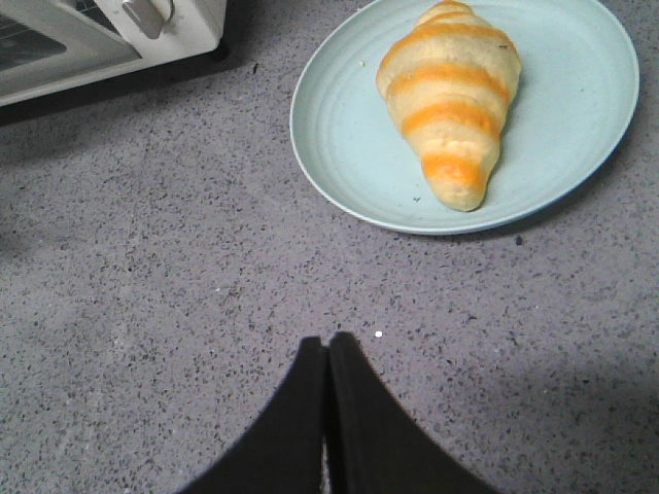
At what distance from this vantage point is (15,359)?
0.334 meters

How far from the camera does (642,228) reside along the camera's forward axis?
0.254 m

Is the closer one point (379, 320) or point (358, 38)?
point (379, 320)

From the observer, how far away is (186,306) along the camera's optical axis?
0.314m

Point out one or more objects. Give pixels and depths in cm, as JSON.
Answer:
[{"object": "bread", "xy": [451, 97], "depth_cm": 27.6}, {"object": "pale green plate", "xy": [350, 133], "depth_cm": 33.9}]

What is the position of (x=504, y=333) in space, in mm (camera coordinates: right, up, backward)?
(84, -48, -249)

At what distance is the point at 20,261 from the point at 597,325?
1.254ft

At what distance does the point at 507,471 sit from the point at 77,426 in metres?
0.237

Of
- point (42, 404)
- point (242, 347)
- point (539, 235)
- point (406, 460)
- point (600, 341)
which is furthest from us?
point (42, 404)

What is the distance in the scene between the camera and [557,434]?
222 mm

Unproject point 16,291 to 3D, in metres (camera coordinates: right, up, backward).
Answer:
(-0.225, -0.039, -0.363)

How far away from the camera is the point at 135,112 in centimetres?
42.1

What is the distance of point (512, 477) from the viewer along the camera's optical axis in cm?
22.0

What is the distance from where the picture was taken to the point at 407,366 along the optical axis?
0.256 m

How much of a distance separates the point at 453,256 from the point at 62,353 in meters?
0.252

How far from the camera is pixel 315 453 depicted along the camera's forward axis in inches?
2.76

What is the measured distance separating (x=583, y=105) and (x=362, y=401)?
27.2 cm

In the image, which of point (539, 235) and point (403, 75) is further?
point (403, 75)
